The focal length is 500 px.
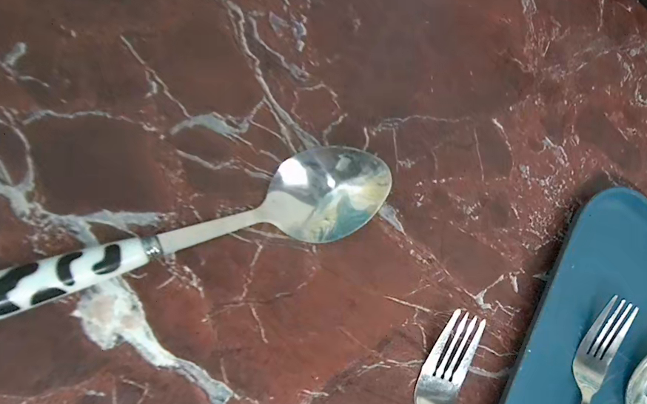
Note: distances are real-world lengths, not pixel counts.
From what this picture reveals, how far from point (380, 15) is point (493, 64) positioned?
2.47 inches

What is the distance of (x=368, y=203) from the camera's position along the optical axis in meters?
0.209

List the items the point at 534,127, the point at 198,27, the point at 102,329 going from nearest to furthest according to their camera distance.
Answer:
the point at 102,329 → the point at 198,27 → the point at 534,127

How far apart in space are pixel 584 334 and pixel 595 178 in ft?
0.281

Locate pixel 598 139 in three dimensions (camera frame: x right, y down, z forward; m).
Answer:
(0.160, -0.036, 0.270)

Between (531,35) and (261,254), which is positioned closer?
(261,254)

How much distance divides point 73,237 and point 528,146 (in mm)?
209

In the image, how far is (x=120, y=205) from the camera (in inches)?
8.63

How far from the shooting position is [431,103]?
0.826ft

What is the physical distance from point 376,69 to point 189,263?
4.60 inches

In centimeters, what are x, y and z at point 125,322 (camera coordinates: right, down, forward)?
(-7.3, 4.5, 21.3)

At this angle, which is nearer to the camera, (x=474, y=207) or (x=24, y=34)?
(x=24, y=34)

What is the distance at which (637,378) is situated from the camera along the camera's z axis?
0.234 m

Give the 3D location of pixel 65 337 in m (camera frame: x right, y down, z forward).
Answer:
(-0.091, 0.049, 0.209)

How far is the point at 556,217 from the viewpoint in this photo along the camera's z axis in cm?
25.8

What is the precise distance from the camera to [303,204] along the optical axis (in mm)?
214

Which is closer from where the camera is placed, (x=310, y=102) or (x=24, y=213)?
(x=24, y=213)

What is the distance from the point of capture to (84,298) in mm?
212

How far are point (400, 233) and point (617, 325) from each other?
13.1cm

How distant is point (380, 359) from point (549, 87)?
168 millimetres

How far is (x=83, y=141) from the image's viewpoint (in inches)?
8.68

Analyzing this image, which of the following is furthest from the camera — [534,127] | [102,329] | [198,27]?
[534,127]

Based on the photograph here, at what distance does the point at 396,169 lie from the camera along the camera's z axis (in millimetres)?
243
